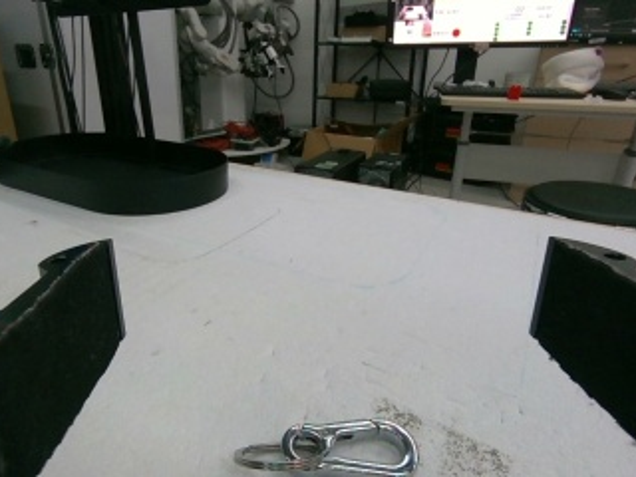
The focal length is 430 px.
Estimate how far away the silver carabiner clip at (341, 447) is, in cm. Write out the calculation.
True size ≈ 6.0 cm
Edge pixels: (247, 447), (416, 447)
Size in pixels = 416 − 247 = 169 px
Distance = focal length × true size / size in pixels = 430 × 6.0 / 169 = 15.3 cm
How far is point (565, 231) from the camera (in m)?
0.348
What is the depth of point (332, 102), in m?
3.296
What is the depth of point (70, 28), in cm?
175.7
